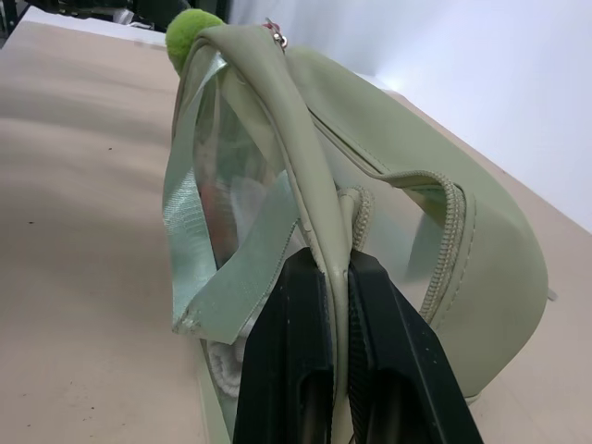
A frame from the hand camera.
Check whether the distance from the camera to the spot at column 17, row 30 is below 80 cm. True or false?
True.

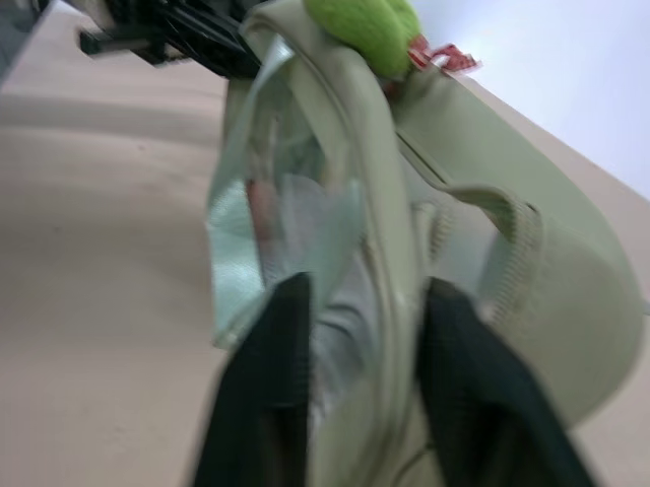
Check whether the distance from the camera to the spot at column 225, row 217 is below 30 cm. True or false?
True.

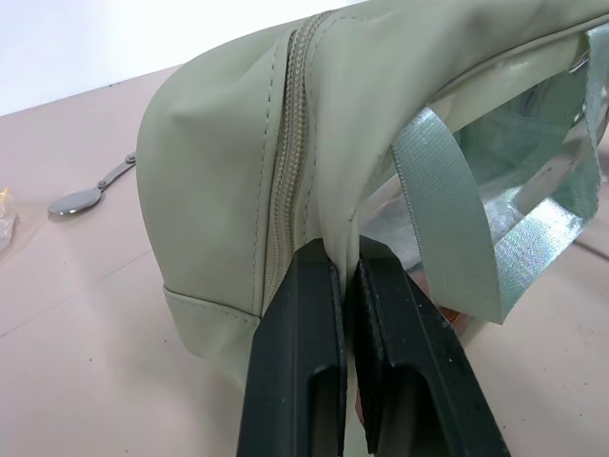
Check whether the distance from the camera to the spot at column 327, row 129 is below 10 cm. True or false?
True.

